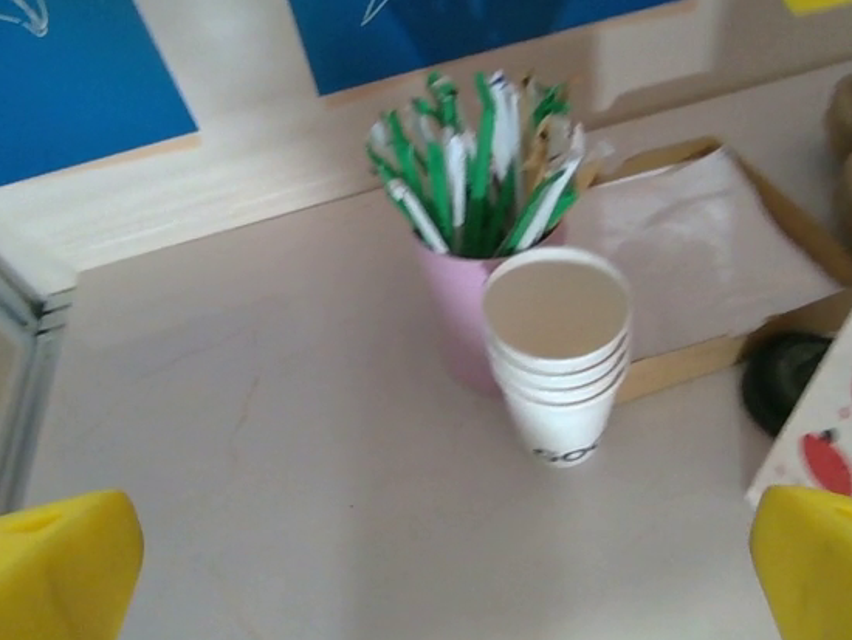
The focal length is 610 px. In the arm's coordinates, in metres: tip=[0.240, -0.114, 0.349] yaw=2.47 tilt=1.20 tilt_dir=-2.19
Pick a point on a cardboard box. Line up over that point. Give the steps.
Cardboard box: pixel (666, 371)
Spot straight below the gripper: below the image
Gap right in the image ≈ 0.127 m
Gap up in the image ≈ 0.230 m
Image right, in the arm's axes = (cos(yaw), sin(yaw)) = (cos(2.47), sin(2.47)) = (-0.783, 0.622)
Image up, in the arm's axes = (-sin(yaw), cos(yaw)) = (-0.622, -0.783)
Move = gap right × image right + gap up × image up = 0.127 × (-0.783, 0.622) + 0.230 × (-0.622, -0.783) = (-0.243, -0.101) m
New position = tip + move = (0.240, -0.114) + (-0.243, -0.101) = (-0.003, -0.215) m
Length of the move = √((-0.243)² + (-0.101)²) = 0.263 m
Lined up before the move (within 0.02 m)? 0.263 ≥ 0.02, so no
